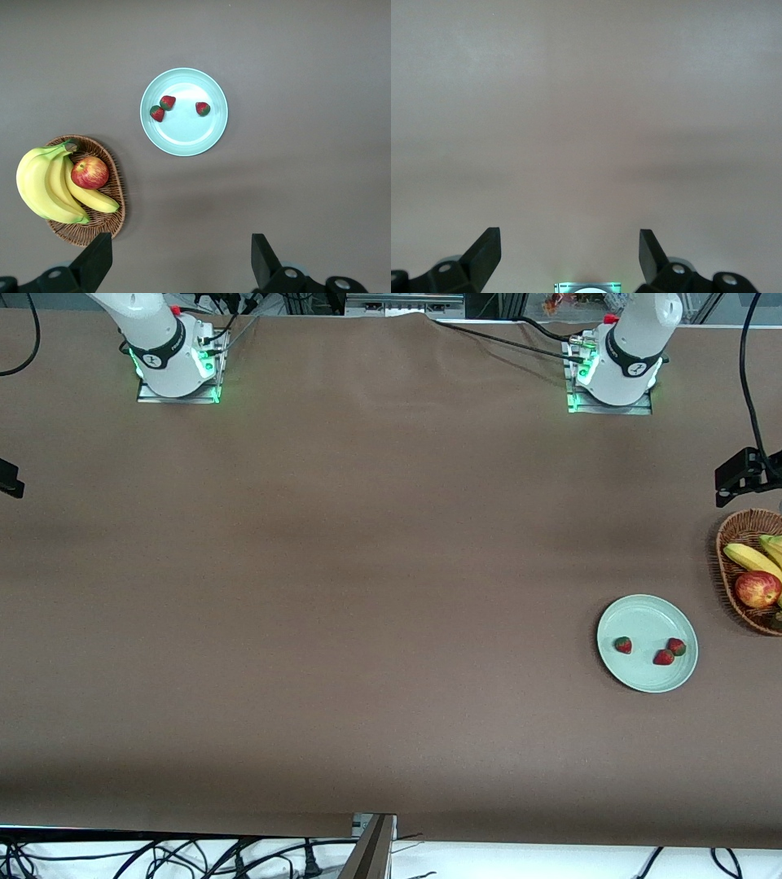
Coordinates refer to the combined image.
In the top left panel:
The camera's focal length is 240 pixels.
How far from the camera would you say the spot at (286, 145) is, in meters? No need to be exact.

0.56 m, roughly.

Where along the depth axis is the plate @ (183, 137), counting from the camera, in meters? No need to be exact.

0.56 m or so.

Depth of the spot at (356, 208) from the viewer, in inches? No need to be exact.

Estimated at 22 in.

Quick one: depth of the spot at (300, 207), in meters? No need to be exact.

Roughly 0.58 m.

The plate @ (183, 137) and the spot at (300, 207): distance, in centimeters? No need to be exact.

That's roughly 33 cm.

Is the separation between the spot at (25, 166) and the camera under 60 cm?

yes

